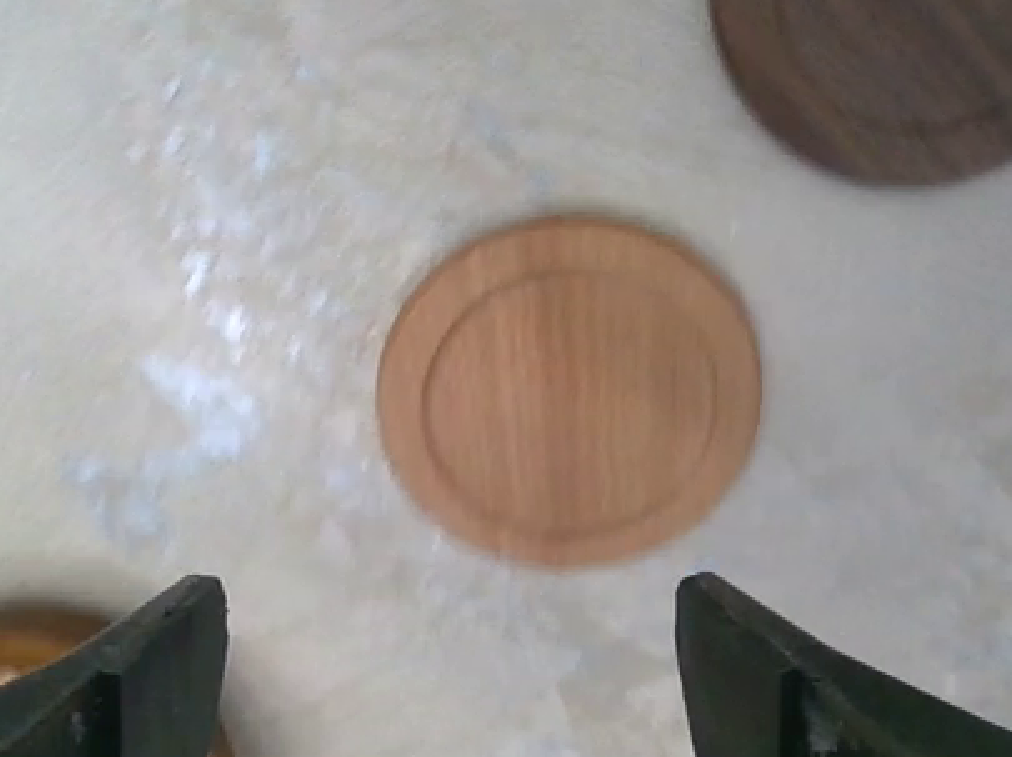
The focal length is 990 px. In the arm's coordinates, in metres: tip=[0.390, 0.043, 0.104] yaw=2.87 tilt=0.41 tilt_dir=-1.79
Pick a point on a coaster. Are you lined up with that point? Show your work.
Coaster: pixel (570, 376)
Going straight down, the gripper lands at: (461, 378)
Gap right in the image ~ 0.025 m
Gap up in the image ~ 0.001 m
Image right, in the arm's axes = (cos(yaw), sin(yaw)) = (cos(2.87), sin(2.87)) = (-0.963, 0.268)
Image up, in the arm's axes = (-sin(yaw), cos(yaw)) = (-0.268, -0.963)
Move = gap right * image right + gap up * image up = 0.025 * (-0.963, 0.268) + 0.001 * (-0.268, -0.963) = (-0.024, 0.006) m
Goal = tip + move = (0.390, 0.043) + (-0.024, 0.006) = (0.366, 0.049) m
Length of the move = sqrt((-0.024)**2 + 0.006**2) = 0.025 m
Lined up (within 0.02 m)? 0.025 >= 0.02, so no
